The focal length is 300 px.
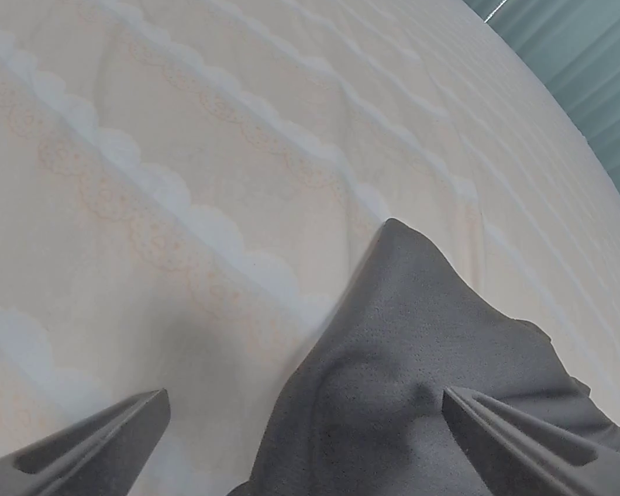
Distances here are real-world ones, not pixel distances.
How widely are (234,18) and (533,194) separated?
0.351 meters

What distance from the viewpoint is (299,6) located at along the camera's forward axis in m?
0.235

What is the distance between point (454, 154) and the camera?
0.235m

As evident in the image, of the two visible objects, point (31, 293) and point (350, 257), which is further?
point (350, 257)

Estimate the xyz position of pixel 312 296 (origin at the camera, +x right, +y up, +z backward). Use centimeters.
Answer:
(0.1, -2.0, -12.2)

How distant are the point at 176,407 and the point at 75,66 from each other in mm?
163

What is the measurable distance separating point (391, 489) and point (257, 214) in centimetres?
12.2

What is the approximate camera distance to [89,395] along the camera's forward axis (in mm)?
76

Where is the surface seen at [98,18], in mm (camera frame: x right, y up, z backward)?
(-126, 137, -130)

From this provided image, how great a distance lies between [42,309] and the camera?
78 millimetres

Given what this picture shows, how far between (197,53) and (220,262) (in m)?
0.127

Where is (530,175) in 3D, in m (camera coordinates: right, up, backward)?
(0.276, 0.091, -0.323)

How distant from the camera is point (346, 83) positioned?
8.20 inches

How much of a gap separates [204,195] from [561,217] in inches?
17.02

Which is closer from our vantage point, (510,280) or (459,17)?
(510,280)

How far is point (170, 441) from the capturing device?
0.081 meters

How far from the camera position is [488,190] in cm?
24.3

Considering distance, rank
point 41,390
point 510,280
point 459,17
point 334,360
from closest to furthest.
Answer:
point 41,390 < point 334,360 < point 510,280 < point 459,17

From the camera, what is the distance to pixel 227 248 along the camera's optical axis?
11.4cm

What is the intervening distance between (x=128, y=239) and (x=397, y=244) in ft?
0.402

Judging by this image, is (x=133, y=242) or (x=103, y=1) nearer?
(x=133, y=242)

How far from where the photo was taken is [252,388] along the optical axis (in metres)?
0.099

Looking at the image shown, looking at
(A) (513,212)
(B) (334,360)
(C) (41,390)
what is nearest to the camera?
(C) (41,390)
